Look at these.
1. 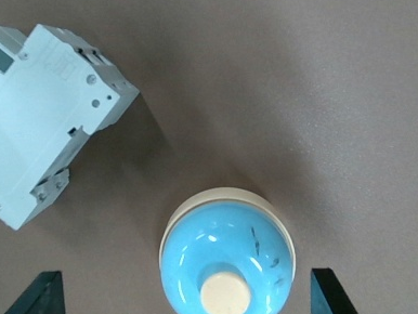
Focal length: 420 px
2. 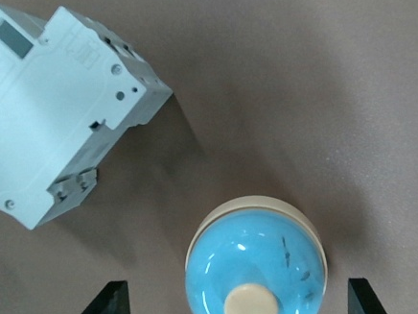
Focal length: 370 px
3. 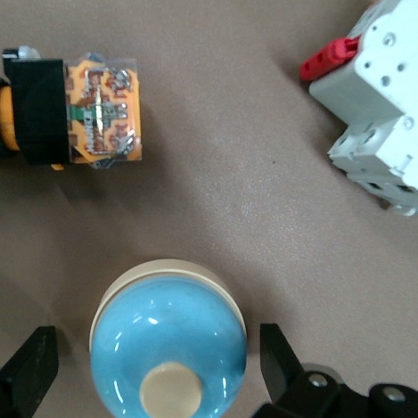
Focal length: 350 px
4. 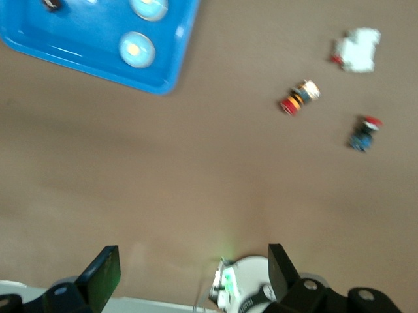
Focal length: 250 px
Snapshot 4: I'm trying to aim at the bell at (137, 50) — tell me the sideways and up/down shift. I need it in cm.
left: 12.4 centimeters / up: 22.3 centimeters

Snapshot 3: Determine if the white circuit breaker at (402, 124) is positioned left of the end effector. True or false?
false

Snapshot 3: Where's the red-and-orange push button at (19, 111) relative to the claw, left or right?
left

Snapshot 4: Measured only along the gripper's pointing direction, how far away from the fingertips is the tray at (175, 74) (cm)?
36.6 centimeters

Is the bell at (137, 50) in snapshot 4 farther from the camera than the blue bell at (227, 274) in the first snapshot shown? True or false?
true

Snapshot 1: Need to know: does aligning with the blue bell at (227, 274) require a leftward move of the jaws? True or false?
false

